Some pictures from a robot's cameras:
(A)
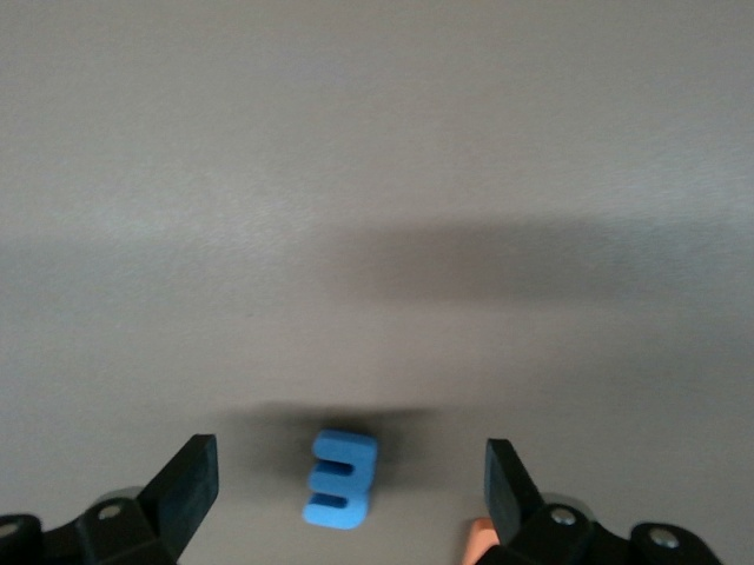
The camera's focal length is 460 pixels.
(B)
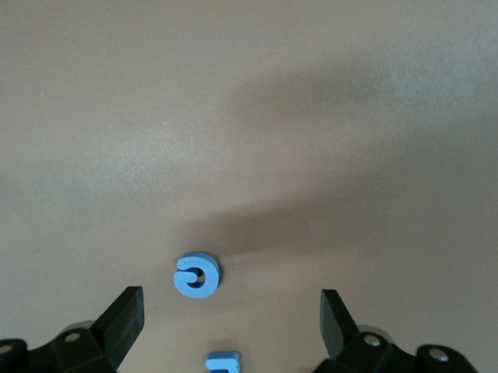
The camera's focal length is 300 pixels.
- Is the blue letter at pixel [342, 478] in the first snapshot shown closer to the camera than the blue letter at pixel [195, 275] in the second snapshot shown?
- yes
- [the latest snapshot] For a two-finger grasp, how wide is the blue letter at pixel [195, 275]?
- around 3.4 cm
